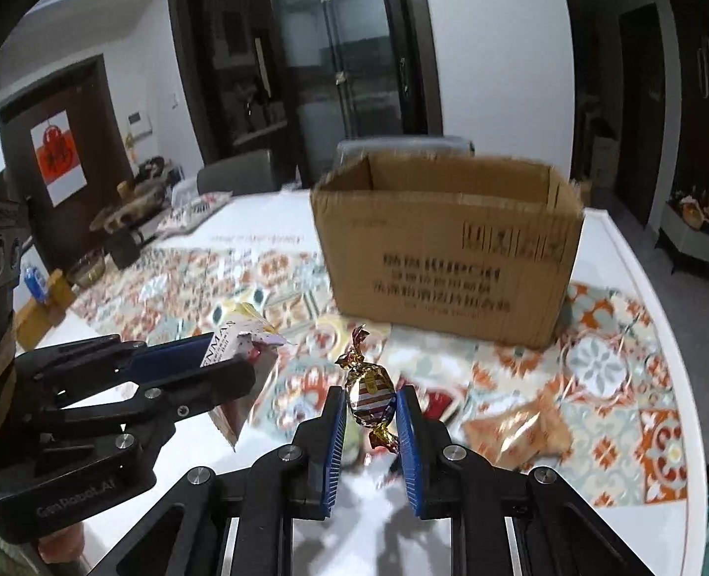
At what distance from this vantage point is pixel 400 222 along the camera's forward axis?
0.24 metres

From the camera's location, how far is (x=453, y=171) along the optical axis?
1.085 feet

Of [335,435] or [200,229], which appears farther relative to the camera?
[200,229]

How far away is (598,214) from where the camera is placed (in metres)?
0.48

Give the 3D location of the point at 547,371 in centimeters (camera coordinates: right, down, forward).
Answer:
(18.6, 7.8, 24.4)

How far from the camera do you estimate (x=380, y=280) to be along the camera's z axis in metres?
0.29

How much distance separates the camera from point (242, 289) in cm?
45.3

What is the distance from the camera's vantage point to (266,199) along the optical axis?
802mm

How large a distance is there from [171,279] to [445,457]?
0.62 meters

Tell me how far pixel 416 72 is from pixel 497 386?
56.27 inches

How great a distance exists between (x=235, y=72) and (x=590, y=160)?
376.5 cm

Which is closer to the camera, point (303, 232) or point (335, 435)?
point (335, 435)

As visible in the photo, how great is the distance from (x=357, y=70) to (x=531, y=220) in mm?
1500

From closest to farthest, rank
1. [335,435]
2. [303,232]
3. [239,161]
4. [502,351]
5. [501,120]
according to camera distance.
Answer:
[335,435] → [502,351] → [303,232] → [239,161] → [501,120]

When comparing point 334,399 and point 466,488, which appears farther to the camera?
point 334,399

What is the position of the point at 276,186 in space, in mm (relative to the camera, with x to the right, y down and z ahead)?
(-255, -333, 941)

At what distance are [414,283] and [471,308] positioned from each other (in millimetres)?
58

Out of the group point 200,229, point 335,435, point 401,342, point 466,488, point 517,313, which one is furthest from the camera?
point 200,229

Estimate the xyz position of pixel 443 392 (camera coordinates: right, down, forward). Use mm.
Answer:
(80, 93, 254)

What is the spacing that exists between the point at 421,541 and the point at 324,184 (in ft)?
1.04

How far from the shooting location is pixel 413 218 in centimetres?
23.6

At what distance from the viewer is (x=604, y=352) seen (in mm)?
242

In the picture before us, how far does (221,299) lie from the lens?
44.3 centimetres
